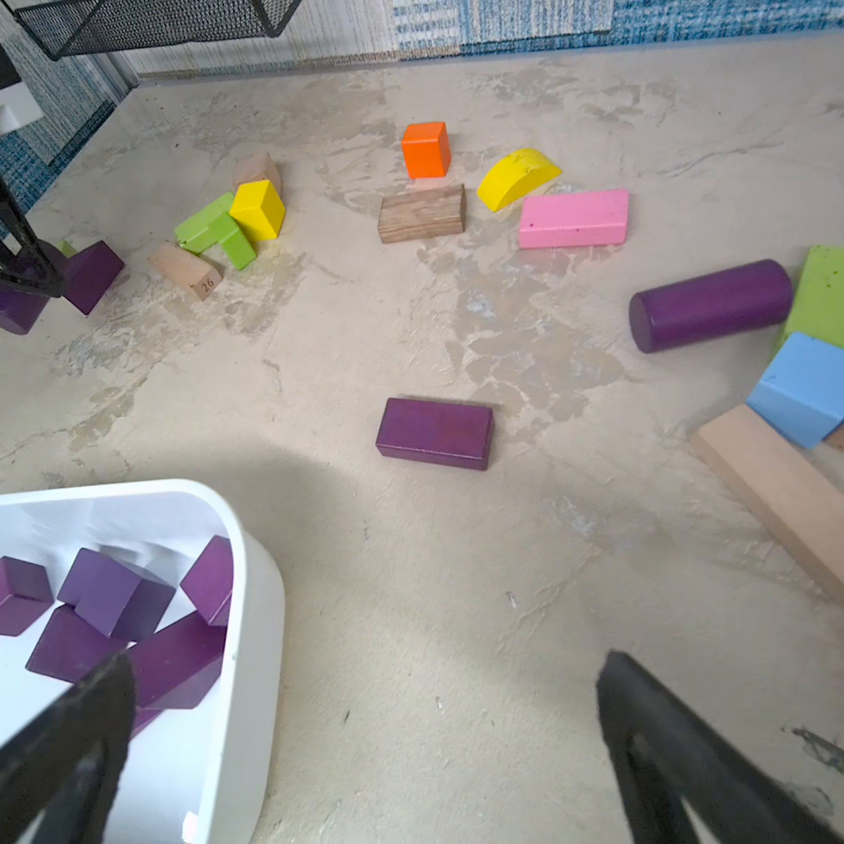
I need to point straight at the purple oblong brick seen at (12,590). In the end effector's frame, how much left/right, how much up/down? left: 8.1 inches, then down: 4.6 inches
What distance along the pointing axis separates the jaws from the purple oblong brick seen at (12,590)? 5.5 inches
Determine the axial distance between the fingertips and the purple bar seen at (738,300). 6.3 inches
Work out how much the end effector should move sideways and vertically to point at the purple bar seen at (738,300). right: 6.8 inches, then up: 1.4 inches
